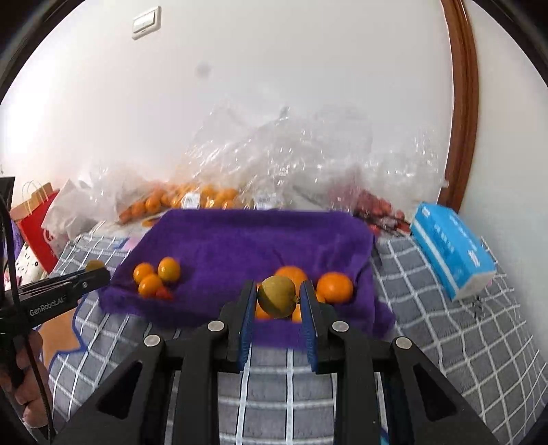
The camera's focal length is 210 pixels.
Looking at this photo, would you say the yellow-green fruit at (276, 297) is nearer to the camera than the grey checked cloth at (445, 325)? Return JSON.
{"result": true}

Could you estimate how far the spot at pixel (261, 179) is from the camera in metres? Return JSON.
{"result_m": 0.371}

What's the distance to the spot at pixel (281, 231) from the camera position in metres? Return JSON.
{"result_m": 0.345}

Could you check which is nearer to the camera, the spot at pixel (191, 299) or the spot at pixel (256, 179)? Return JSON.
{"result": "spot at pixel (191, 299)"}

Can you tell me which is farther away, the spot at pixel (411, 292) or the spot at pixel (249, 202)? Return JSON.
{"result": "spot at pixel (249, 202)"}

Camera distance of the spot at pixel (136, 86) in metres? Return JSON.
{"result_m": 0.346}

